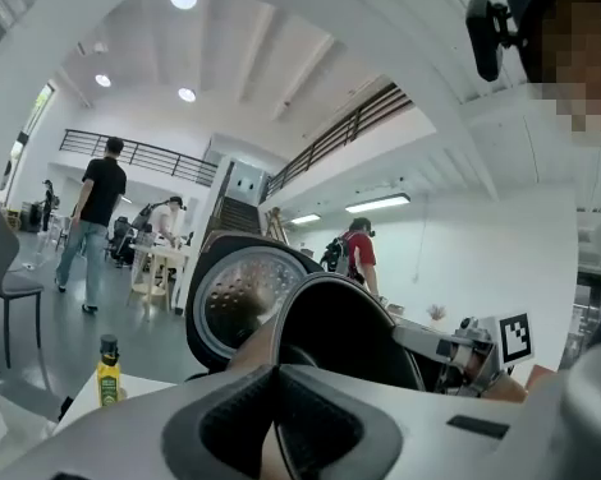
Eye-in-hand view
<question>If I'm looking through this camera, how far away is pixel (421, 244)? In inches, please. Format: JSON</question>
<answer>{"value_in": 99.9}</answer>
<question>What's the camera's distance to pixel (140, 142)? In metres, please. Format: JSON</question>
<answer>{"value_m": 4.068}</answer>
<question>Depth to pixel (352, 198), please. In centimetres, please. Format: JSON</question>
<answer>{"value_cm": 354.8}</answer>
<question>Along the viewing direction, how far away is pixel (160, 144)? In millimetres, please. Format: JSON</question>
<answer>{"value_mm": 4366}</answer>
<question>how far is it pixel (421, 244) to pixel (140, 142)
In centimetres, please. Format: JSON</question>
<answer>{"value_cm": 678.9}</answer>
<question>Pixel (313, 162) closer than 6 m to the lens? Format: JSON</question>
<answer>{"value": true}</answer>
